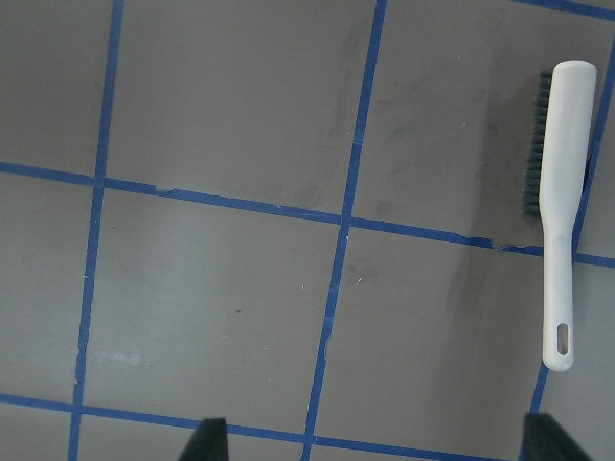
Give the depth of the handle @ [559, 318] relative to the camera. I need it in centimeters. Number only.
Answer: 44.1
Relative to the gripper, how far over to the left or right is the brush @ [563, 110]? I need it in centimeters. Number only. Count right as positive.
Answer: 18.7
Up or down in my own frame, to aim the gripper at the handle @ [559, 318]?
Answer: down
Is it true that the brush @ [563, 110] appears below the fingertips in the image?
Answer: no
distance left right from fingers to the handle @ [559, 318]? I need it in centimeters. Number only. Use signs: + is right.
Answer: 18.8
